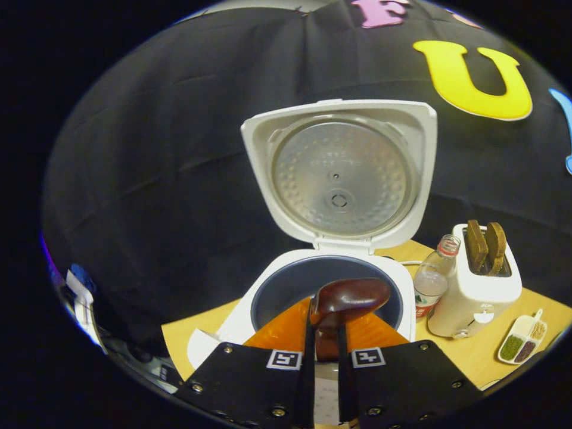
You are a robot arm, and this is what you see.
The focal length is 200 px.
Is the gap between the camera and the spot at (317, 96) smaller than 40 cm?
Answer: No.
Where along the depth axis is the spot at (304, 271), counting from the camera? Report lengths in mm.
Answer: That's 275 mm.
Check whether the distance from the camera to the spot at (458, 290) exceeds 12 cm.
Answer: Yes.
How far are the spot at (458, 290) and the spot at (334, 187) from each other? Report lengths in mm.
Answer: Best guess: 233 mm.
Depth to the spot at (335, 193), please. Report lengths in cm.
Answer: The depth is 23.8 cm.
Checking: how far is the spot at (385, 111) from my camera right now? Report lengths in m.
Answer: Its depth is about 0.145 m.
